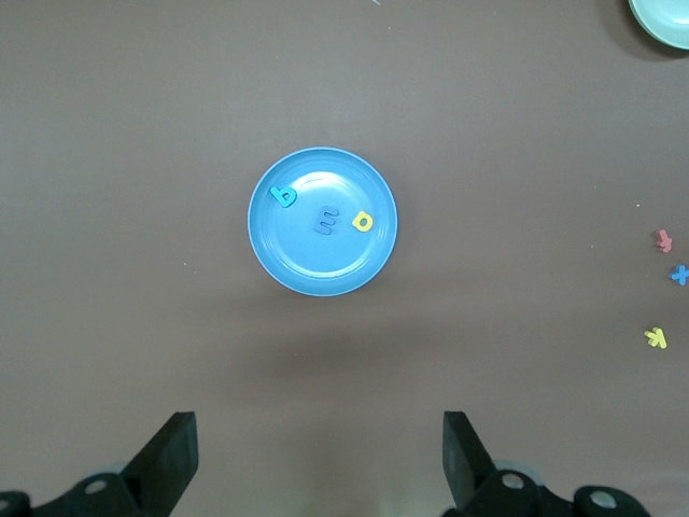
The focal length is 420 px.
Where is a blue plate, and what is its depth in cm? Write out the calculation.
Pixel: (321, 207)
Opposite edges: (248, 221), (396, 221)
Span in the image = 396 - 248 = 148 px
Actual span ≈ 19.7 cm
Depth = focal length · actual span / span in the image = 420 · 19.7 / 148 = 55.9 cm
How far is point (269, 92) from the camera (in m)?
0.546
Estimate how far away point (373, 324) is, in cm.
60.4
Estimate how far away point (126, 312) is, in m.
0.592
